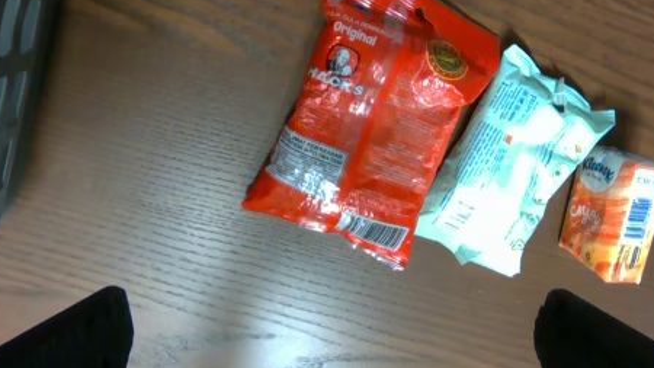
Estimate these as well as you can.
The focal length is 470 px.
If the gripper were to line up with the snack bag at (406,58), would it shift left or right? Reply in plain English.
Horizontally, the snack bag at (406,58) is offset from the gripper to the right.
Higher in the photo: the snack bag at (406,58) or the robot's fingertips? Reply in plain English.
In the photo, the snack bag at (406,58) appears higher than the robot's fingertips.
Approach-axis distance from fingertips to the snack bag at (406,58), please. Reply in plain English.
The forward offset of the snack bag at (406,58) from the gripper's fingertips along the gripper's pointing direction is 18.2 centimeters.
